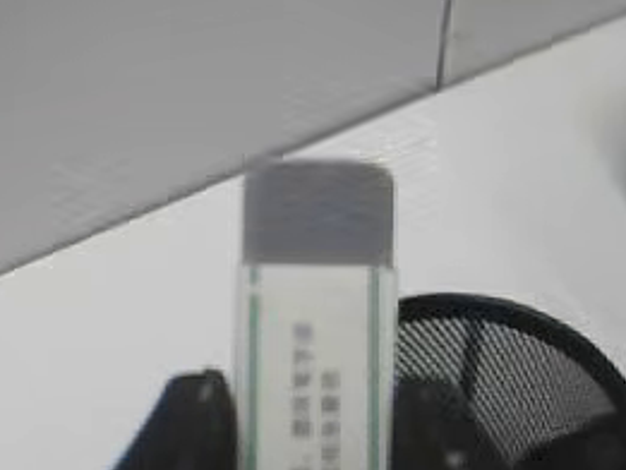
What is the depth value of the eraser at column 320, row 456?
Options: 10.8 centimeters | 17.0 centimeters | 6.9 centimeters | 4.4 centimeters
10.8 centimeters
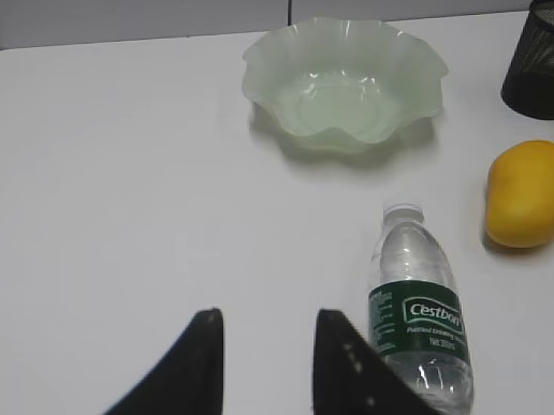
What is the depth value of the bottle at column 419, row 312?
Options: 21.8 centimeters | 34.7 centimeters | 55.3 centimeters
34.7 centimeters
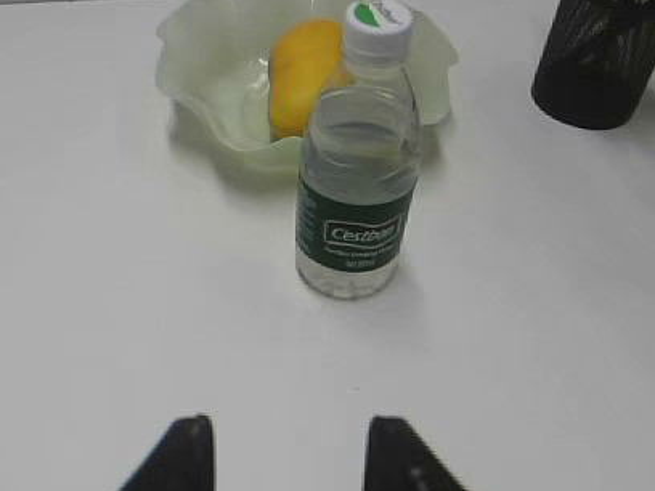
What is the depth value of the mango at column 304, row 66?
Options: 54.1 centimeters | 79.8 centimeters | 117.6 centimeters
54.1 centimeters
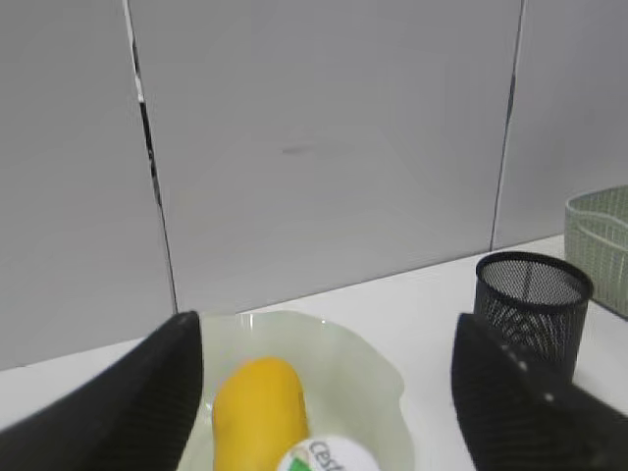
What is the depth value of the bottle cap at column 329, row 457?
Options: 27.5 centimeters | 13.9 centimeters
13.9 centimeters
